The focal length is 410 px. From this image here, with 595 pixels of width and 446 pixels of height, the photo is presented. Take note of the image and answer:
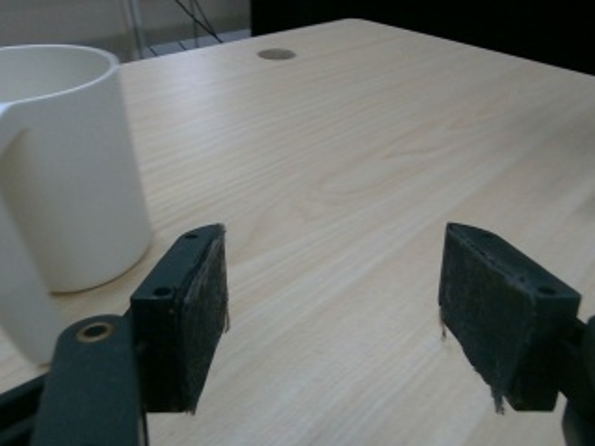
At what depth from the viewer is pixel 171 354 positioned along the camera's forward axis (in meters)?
0.07

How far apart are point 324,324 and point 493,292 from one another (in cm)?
11.7

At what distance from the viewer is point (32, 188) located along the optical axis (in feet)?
0.51

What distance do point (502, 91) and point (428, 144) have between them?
16.8 centimetres

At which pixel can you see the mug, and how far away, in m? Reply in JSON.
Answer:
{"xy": [49, 168], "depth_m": 0.153}

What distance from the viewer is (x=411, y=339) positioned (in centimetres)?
18.2

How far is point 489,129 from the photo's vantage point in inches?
13.98

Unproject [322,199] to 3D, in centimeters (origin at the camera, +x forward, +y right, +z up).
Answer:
(26.5, 1.6, 1.5)

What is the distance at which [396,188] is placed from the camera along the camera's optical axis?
0.910 feet

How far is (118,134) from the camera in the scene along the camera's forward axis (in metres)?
0.17

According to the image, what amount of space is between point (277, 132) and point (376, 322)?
0.20m

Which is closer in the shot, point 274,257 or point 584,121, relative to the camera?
point 274,257

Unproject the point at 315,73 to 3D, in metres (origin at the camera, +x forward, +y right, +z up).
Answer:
(0.460, 0.020, 0.171)

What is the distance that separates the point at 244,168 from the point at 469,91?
27.8 cm

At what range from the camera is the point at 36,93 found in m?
0.20

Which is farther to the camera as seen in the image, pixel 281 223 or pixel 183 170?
pixel 183 170

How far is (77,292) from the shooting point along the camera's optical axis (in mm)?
198

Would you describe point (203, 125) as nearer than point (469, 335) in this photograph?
No
